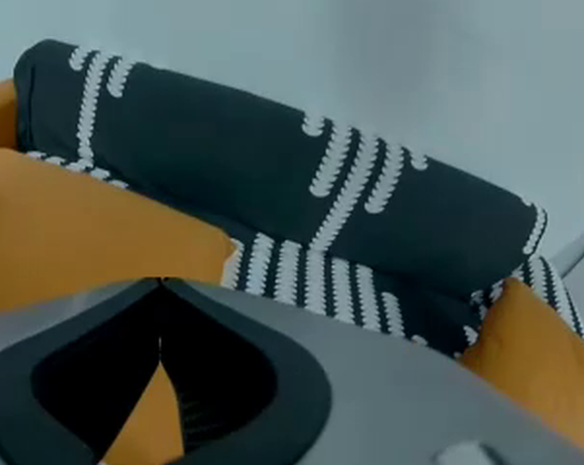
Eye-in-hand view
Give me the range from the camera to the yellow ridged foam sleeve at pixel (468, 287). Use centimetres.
Not visible.
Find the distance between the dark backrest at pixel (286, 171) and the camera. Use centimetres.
67.5
